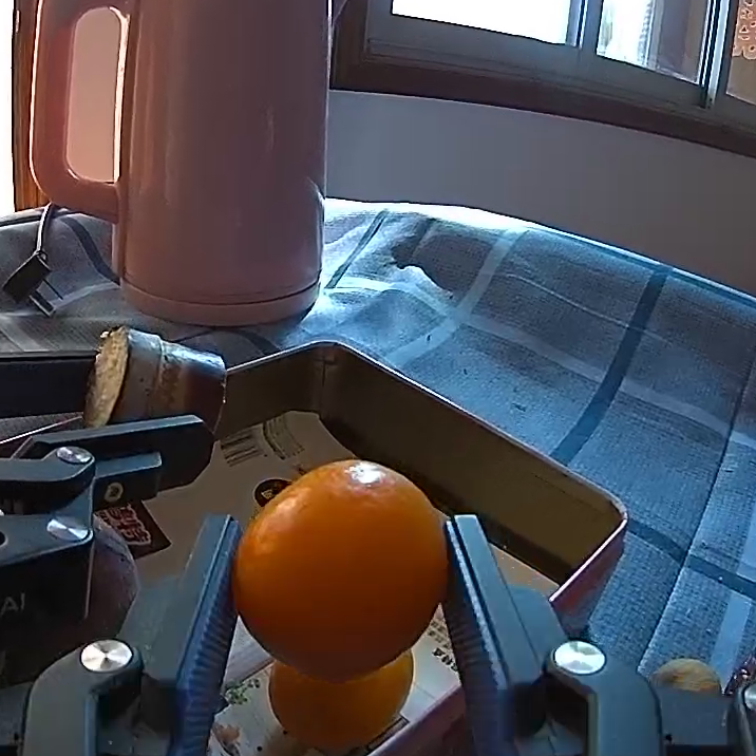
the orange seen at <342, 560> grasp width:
1.5 inches
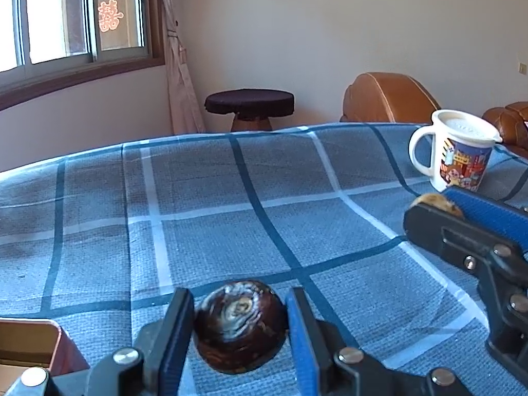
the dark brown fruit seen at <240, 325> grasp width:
1.5 inches
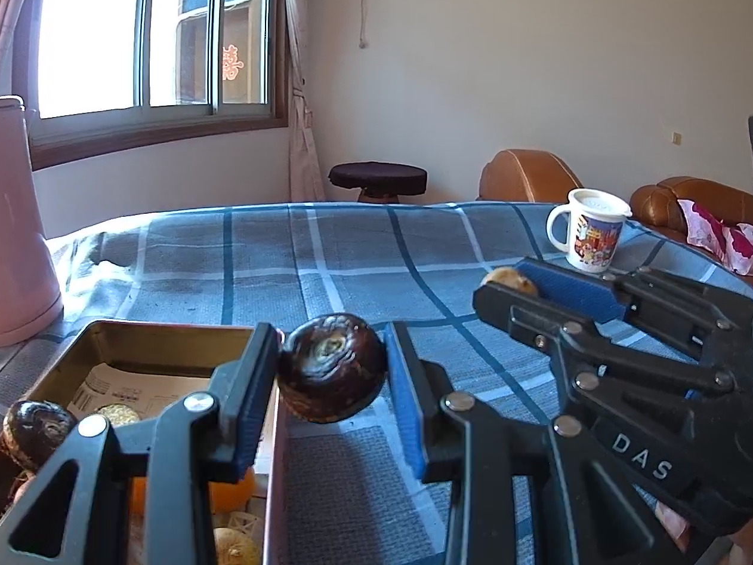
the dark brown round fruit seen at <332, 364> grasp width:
1.5 inches
